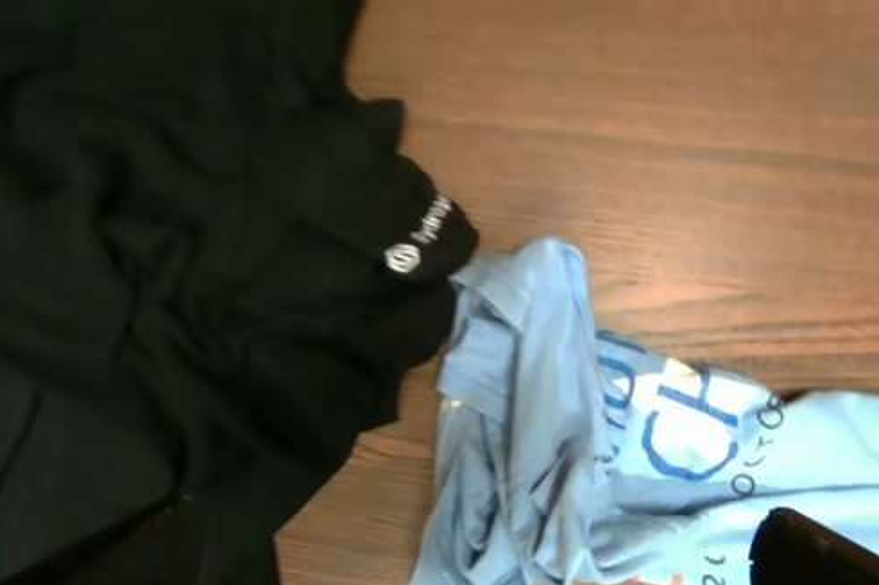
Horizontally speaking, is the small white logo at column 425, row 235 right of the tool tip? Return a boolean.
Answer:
False
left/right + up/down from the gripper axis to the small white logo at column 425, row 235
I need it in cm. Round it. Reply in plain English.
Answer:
Move the gripper 3 centimetres to the left and 3 centimetres down.
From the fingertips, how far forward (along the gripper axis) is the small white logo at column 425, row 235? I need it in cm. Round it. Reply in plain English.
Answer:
That'd be 27 centimetres.
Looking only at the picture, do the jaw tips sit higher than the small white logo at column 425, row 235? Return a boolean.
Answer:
False.
